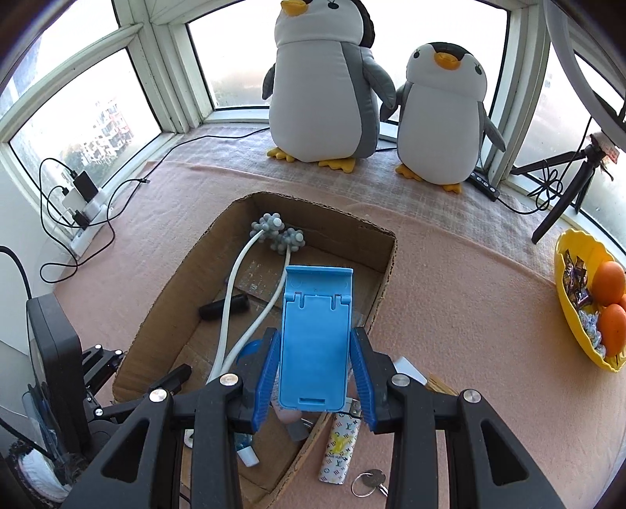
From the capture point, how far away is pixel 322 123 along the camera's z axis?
288 mm

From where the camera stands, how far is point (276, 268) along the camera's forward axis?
0.830 ft

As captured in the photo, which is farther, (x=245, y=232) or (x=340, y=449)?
(x=245, y=232)

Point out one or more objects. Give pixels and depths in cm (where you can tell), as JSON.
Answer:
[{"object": "tripod", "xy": [571, 194]}, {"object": "blue phone stand", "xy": [315, 333], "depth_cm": 11.8}, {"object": "white card", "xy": [409, 370]}, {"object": "patterned lighter", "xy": [339, 450], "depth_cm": 15.8}]

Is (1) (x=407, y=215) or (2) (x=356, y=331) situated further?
(1) (x=407, y=215)

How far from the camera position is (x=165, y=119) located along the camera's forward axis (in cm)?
45.2

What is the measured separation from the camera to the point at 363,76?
235 mm

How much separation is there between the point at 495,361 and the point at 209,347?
29.1 cm

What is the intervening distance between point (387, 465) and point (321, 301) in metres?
0.166

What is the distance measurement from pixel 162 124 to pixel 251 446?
0.717 m

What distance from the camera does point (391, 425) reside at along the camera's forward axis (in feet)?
0.212

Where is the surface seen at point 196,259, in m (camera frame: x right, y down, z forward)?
(-0.113, -0.012, 0.213)

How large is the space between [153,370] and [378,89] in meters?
0.420

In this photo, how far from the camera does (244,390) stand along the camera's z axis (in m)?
0.075

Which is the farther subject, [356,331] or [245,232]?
[245,232]

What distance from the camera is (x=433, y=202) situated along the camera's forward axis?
0.293m

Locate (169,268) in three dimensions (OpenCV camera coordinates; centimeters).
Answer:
(-19.1, -0.6, 27.9)

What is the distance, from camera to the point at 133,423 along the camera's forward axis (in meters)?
0.048
